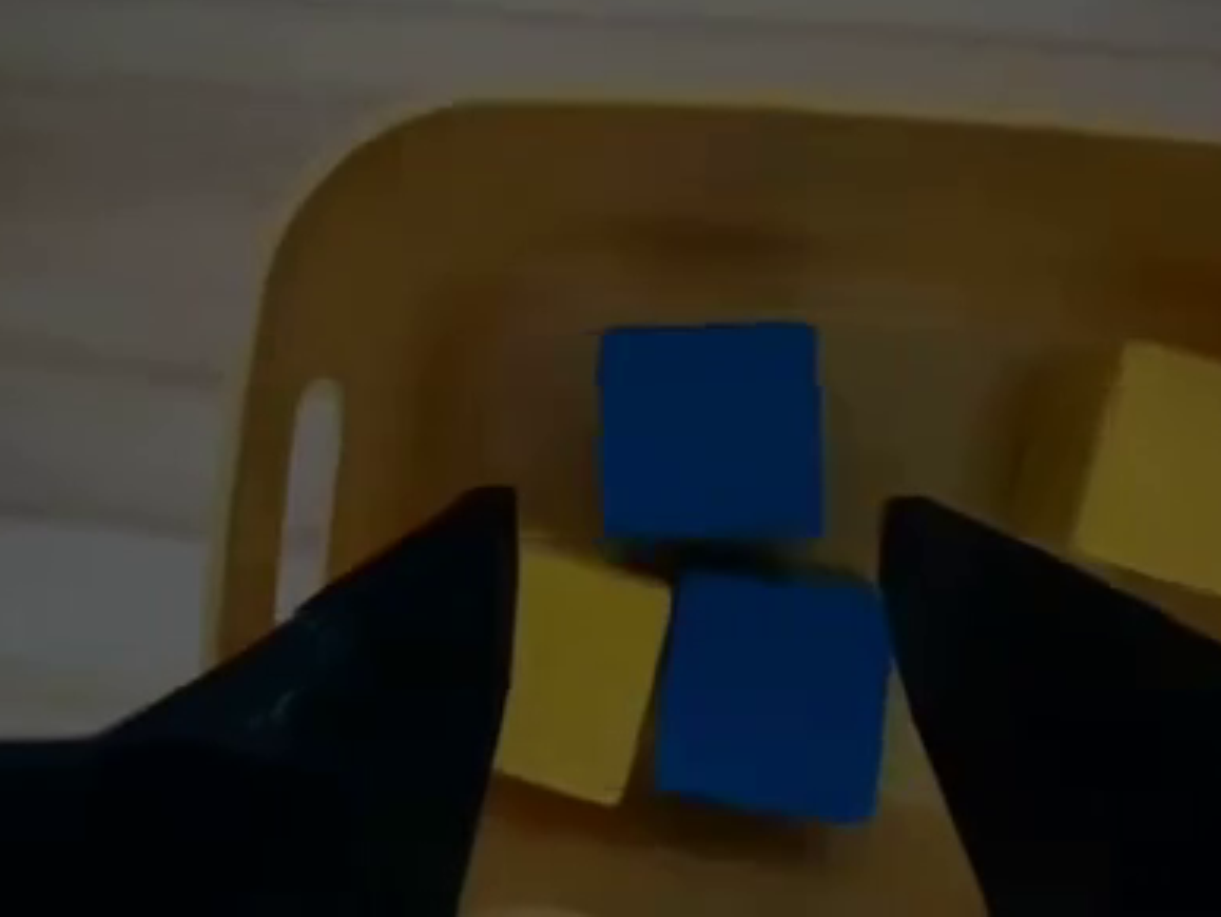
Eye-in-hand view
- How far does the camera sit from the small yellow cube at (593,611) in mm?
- about 140 mm
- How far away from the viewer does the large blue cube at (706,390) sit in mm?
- about 142 mm
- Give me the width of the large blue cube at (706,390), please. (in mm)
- about 30 mm
